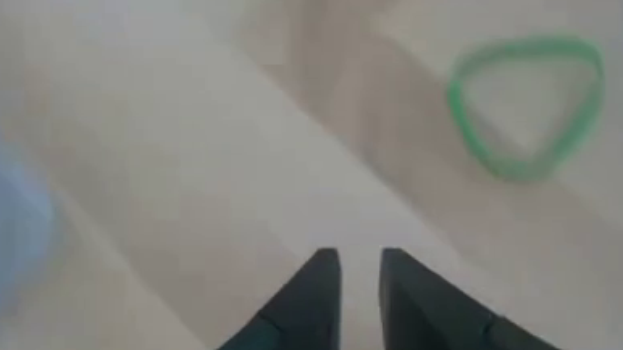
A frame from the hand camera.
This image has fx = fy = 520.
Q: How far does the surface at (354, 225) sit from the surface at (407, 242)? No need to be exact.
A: The surface at (407, 242) and the surface at (354, 225) sit about 2 cm from each other.
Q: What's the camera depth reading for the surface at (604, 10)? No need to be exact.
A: The distance between the lens and the surface at (604, 10) is 22 cm.
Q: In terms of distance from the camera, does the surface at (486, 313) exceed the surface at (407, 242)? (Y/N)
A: N
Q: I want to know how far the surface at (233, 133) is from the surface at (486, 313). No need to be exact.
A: As the crow flies, the surface at (233, 133) to the surface at (486, 313) is 16 cm.
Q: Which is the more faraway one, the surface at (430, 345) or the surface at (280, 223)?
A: Comparing the surface at (280, 223) and the surface at (430, 345), the more distant object is the surface at (280, 223).
